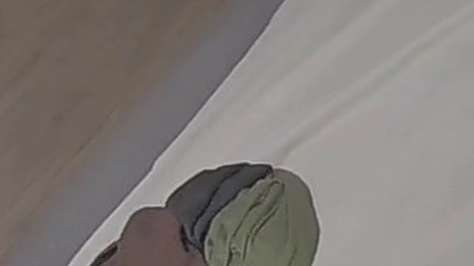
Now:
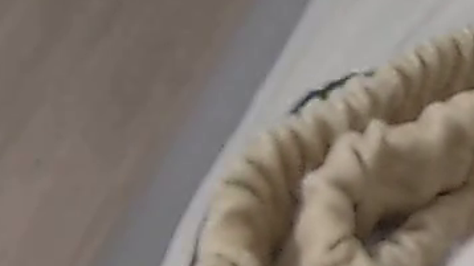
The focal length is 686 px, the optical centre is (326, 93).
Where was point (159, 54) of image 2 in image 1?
[74, 103]
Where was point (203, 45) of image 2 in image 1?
[116, 101]
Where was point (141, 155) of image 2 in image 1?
[39, 195]
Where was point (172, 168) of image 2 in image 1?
[67, 213]
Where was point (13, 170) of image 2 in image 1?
out of view
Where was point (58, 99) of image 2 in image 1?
out of view
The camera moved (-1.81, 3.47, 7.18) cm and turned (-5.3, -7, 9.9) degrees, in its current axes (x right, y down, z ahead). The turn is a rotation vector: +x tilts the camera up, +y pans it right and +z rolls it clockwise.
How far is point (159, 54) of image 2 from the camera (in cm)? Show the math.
Match in image 1: (74, 103)
Lens distortion: too large to triangulate
Depth by eye ≈ 106.6 cm
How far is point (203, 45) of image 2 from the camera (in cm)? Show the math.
Match in image 1: (116, 101)
Lens distortion: too large to triangulate
Depth by eye ≈ 110.2 cm
